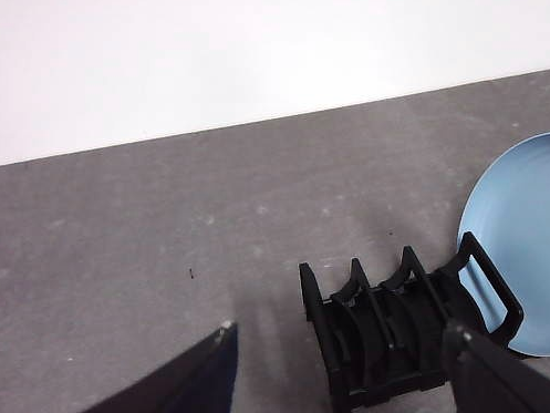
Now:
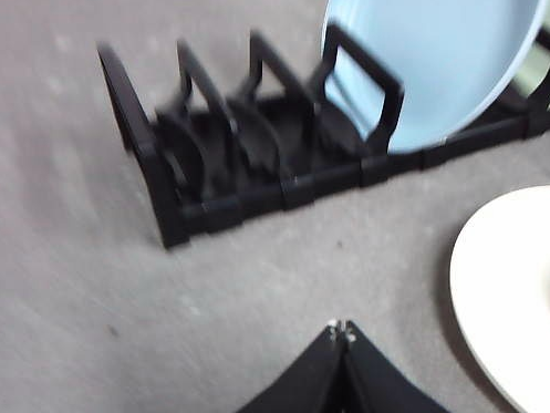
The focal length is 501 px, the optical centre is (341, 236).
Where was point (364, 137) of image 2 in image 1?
[489, 328]
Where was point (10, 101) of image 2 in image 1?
[229, 268]
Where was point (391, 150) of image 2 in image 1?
[510, 347]
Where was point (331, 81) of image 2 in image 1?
[464, 268]
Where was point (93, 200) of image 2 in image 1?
[286, 367]
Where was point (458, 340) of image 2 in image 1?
out of view
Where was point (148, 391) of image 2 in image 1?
out of view
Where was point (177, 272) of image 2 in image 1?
out of view
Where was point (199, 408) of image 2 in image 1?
out of view
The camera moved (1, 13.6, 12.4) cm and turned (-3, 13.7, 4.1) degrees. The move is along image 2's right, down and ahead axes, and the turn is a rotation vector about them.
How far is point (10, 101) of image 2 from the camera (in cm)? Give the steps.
In image 1: (229, 268)
Lens distortion: small
With the camera's turn undone = (229, 268) rotated by (3, -13.7, -4.1) degrees = (96, 256)
Shift in y = 256 - 101 = 155 px
Pixels from centre = 256 - 236 = 20 px
Depth = (focal length · move down - pixels from centre · move ahead) / shift = (501 · 13.6 - 20 · 12.4) / 155 = (6813.6 - 248) / 155 = 6565.6 / 155 = 42.4 cm
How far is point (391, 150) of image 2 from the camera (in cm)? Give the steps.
In image 1: (510, 347)
Lens distortion: small
With the camera's turn undone = (510, 347) rotated by (3, -13.7, -4.1) degrees = (389, 307)
Shift in y = 307 - 150 = 157 px
Pixels from centre = 307 - 236 = 71 px
Depth = (focal length · move down - pixels from centre · move ahead) / shift = (501 · 13.6 - 71 · 12.4) / 157 = (6813.6 - 880.4) / 157 = 5933.2 / 157 = 37.8 cm
